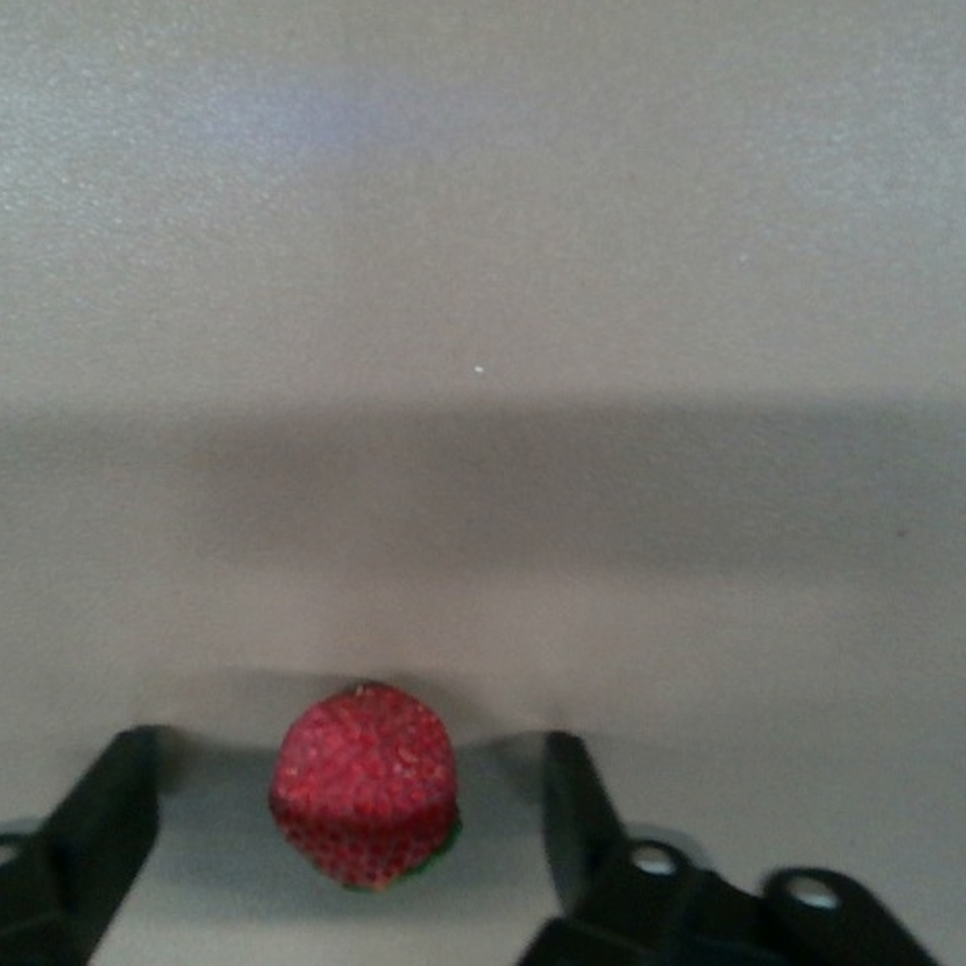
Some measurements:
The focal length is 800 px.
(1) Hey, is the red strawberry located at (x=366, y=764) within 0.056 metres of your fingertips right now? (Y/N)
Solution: Y
